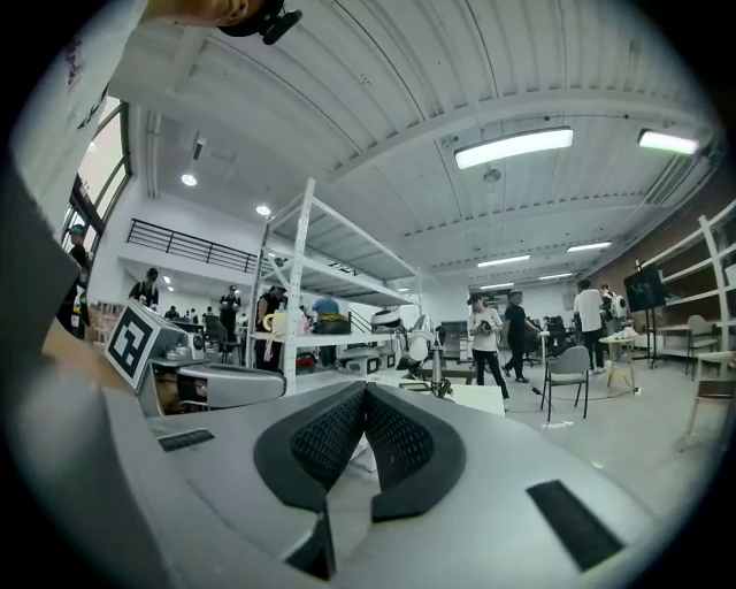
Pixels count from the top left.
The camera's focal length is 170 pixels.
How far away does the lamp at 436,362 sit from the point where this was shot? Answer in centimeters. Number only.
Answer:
57.7
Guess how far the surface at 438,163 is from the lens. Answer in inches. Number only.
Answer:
65.6
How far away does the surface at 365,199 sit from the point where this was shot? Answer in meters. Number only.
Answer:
2.354
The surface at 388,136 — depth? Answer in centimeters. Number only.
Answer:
138.0
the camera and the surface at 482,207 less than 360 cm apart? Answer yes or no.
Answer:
Yes.
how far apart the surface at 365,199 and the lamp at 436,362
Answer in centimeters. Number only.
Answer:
243.4
